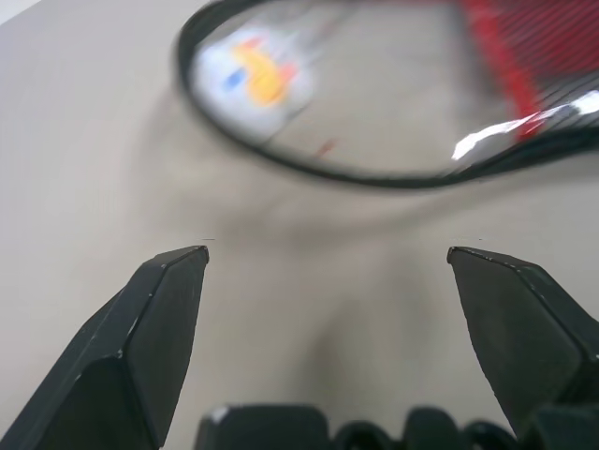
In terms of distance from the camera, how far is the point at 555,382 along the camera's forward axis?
6.3 cm

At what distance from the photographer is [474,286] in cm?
9.0

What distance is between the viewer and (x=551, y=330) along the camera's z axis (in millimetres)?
64

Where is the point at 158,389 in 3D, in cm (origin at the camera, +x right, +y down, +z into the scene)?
(-2.5, 3.0, 6.8)

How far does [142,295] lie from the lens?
0.067 metres

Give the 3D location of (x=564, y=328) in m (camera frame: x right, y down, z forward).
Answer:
(0.045, 0.017, 0.062)

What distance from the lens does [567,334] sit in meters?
0.061

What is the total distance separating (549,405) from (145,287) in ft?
0.247

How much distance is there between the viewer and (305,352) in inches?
4.11

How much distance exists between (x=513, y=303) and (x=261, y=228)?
0.086 meters

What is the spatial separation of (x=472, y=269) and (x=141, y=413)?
3.08 inches

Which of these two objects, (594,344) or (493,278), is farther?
(493,278)

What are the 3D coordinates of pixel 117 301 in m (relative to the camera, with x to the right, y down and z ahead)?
(-0.033, 0.013, 0.067)

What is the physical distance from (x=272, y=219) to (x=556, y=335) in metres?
0.095

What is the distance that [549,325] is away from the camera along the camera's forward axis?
64 mm

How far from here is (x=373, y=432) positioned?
0.200 feet

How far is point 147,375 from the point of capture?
6.4cm

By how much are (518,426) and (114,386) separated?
7.4cm

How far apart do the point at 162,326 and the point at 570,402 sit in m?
0.072
